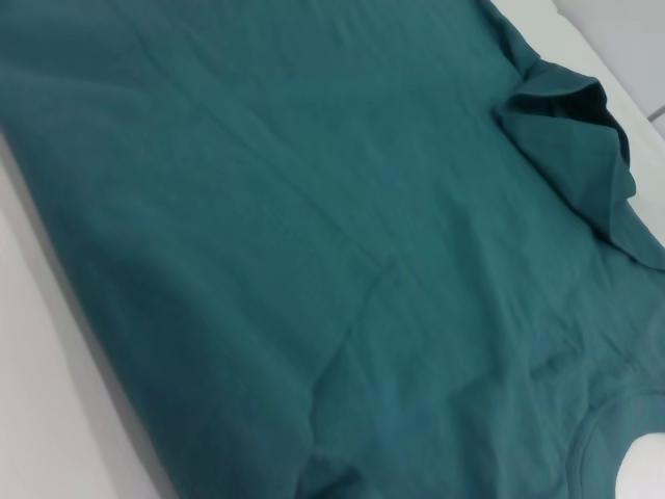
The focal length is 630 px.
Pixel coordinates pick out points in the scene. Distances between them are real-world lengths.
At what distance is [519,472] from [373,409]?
0.255 ft

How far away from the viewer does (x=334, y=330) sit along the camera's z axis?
0.795 ft

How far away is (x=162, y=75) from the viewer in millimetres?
265

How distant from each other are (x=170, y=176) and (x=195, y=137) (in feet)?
0.091

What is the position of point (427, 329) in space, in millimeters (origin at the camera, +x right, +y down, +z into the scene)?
(45, 33, 278)

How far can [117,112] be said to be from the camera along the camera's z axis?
0.236 meters

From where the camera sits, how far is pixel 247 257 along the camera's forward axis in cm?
23.5

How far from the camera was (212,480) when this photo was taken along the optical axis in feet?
0.603

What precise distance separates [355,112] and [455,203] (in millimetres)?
75

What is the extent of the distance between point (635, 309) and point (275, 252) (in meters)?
0.292

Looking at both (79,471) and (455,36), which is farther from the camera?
(455,36)

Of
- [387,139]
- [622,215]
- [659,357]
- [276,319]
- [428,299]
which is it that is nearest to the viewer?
[276,319]

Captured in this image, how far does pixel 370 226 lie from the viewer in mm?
295

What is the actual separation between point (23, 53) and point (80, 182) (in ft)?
0.189

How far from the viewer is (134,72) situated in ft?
0.838

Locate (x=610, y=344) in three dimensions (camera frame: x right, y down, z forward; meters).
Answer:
(0.168, 0.054, 0.378)

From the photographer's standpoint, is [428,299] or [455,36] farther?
[455,36]

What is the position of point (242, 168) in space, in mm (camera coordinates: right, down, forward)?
(-34, -35, 262)

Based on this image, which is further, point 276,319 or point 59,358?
point 276,319

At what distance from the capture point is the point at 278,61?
1.074 feet

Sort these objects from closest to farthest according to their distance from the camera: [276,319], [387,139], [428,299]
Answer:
[276,319] < [428,299] < [387,139]

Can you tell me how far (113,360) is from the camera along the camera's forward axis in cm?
18.9

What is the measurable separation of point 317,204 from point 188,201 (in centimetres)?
6.6
